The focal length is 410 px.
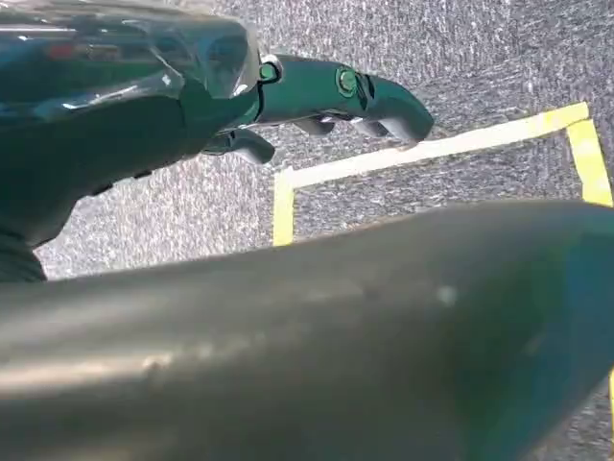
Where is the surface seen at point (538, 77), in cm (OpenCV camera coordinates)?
(29.5, -19.5, 50.3)

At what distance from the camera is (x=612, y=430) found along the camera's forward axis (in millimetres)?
430

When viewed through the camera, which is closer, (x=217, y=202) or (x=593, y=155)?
(x=593, y=155)

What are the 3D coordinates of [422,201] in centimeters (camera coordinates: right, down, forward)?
(16.2, -4.1, 56.7)

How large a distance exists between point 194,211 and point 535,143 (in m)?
0.593

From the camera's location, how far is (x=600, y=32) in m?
0.472

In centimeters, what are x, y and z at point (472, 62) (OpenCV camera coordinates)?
(22.7, -23.0, 54.9)

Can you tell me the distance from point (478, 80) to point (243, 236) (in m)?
0.447

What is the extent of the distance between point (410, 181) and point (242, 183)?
31.0 centimetres

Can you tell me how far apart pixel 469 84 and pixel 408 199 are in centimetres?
17.7

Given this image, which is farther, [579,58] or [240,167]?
[240,167]

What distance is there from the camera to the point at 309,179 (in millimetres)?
670

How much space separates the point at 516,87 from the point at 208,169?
0.540 meters

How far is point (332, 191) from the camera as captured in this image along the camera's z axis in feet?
2.118

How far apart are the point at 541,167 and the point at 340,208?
283mm

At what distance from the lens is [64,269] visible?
3.362 ft

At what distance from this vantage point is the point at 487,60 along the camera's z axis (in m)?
0.539

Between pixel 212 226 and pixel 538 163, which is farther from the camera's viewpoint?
pixel 212 226

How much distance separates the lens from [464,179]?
0.540m

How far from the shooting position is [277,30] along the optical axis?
735mm

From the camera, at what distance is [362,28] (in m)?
0.645
